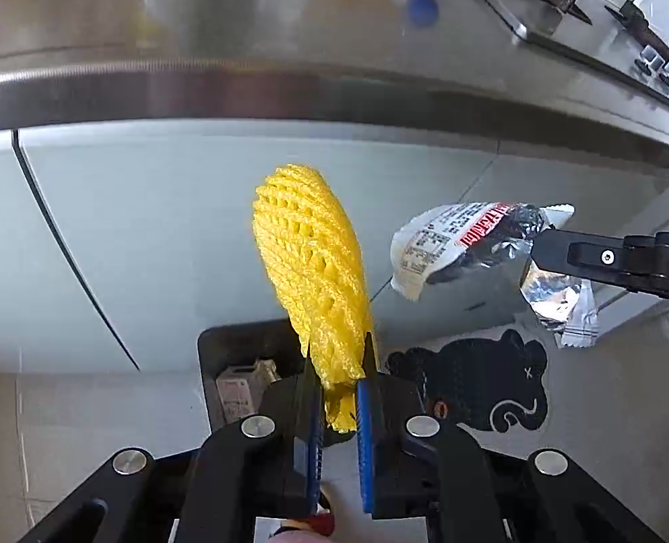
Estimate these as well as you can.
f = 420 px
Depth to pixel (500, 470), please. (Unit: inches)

2.8 inches

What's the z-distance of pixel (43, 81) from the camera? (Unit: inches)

5.9 inches

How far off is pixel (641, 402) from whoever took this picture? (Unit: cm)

119.4 centimeters

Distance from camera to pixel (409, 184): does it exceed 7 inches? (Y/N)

Y

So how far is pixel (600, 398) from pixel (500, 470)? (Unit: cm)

143.3 centimeters

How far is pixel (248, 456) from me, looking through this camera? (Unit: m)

0.074 meters

